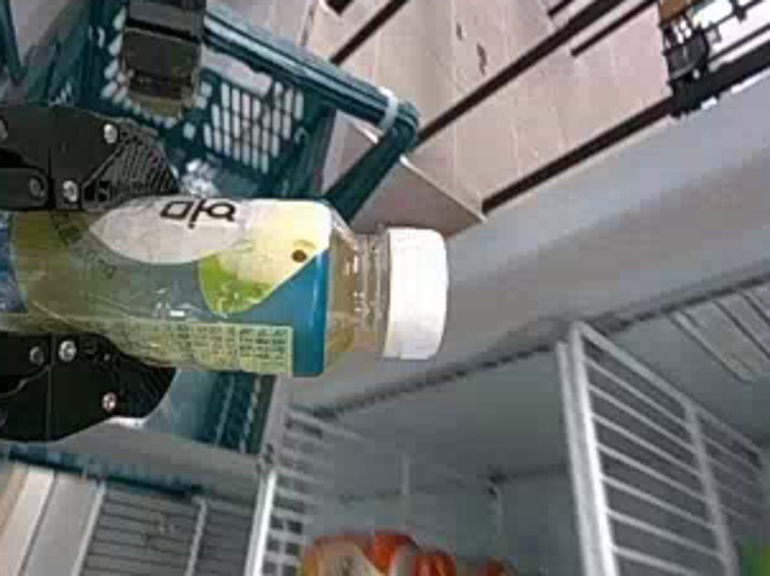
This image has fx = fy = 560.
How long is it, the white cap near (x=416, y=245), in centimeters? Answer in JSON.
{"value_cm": 3.8}
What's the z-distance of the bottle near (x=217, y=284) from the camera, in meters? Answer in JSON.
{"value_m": 0.150}
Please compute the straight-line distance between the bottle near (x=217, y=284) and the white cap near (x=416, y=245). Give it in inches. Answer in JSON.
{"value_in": 2.3}
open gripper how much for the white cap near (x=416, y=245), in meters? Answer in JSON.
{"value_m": 0.016}
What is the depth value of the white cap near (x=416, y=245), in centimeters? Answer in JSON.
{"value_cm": 16.3}
